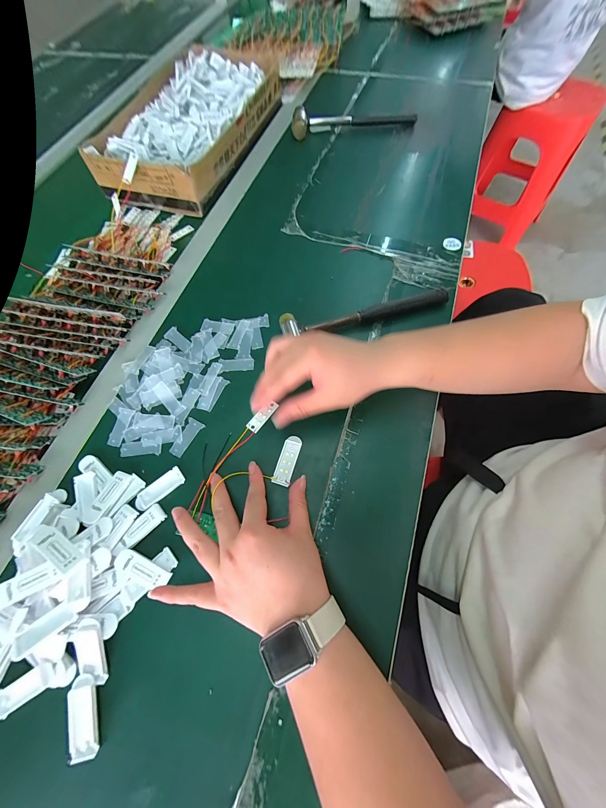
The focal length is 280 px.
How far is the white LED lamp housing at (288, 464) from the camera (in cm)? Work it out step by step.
Opposite edges: (294, 436), (279, 485)
True size parallel to the image plane ≈ 6.0 cm
Apparent size = √((294 − 279)² + (485 − 436)²) = 51 px
Distance from the camera = focal length × true size / apparent size = 280 × 6.0 / 51 = 32.9 cm
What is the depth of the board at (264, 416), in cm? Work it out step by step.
Opposite edges: (276, 402), (251, 431)
True size parallel to the image plane ≈ 4.7 cm
Apparent size = √((276 − 251)² + (431 − 402)²) = 38 px
Distance from the camera = focal length × true size / apparent size = 280 × 4.7 / 38 = 34.6 cm
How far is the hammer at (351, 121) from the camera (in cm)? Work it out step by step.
Opposite edges: (291, 130), (417, 115)
True size parallel to the image plane ≈ 26.1 cm
Apparent size = √((417 − 291)² + (130 − 115)²) = 127 px
Distance from the camera = focal length × true size / apparent size = 280 × 26.1 / 127 = 57.5 cm
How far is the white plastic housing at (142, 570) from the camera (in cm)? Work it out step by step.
Opposite edges: (117, 556), (166, 585)
True size parallel to the image plane ≈ 5.7 cm
Apparent size = √((166 − 117)² + (585 − 556)²) = 57 px
Distance from the camera = focal length × true size / apparent size = 280 × 5.7 / 57 = 28.0 cm
